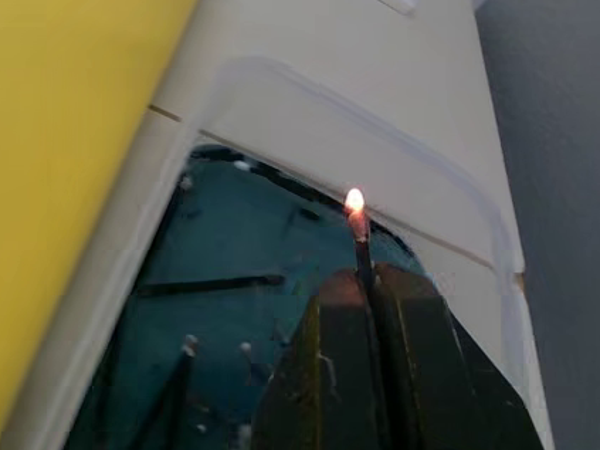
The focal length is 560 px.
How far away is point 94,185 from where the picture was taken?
20.3cm

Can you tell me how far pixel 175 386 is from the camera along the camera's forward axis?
0.590 ft

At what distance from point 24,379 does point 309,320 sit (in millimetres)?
119

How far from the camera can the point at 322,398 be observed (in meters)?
0.063

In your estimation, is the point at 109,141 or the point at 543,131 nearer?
the point at 109,141

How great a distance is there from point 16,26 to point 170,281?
12.4cm

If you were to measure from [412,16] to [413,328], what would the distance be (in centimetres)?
43.5

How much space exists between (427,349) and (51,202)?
0.160 metres

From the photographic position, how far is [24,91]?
210 mm

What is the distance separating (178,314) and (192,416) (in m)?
0.035

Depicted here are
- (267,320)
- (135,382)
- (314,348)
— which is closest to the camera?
(314,348)

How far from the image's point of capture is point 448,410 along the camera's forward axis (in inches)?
2.43

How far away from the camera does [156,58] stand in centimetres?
25.6

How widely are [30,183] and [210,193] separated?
2.68 inches

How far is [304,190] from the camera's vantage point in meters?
0.262

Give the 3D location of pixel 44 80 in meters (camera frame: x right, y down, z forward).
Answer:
(-0.099, -0.056, 0.217)

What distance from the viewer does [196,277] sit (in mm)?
205

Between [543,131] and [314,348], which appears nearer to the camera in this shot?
[314,348]

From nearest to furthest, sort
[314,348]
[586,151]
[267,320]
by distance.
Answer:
[314,348], [267,320], [586,151]

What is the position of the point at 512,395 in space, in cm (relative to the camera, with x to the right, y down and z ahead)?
(2.6, 2.1, 6.7)

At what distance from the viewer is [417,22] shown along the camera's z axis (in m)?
0.456

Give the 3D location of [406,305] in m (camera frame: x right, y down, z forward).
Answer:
(0.015, 0.011, 0.076)

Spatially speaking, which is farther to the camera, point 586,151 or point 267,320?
point 586,151
